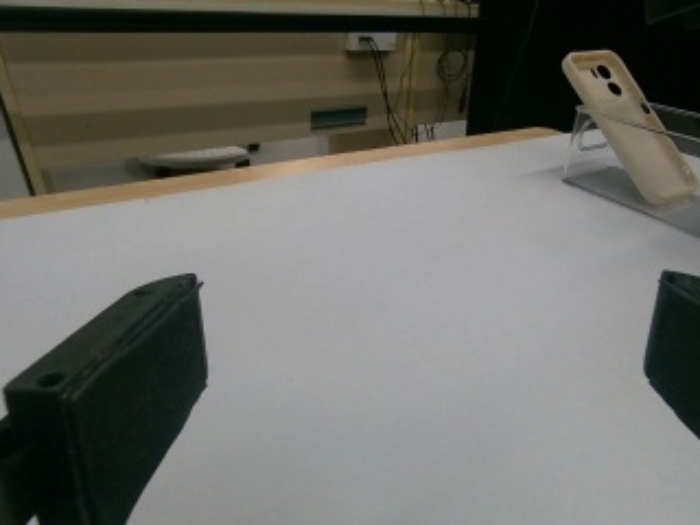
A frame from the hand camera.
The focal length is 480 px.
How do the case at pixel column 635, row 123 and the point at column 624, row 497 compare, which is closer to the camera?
The point at column 624, row 497

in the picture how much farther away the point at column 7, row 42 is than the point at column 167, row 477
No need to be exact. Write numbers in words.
Ninety-five centimetres

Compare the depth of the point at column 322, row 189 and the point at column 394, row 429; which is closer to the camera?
The point at column 394, row 429

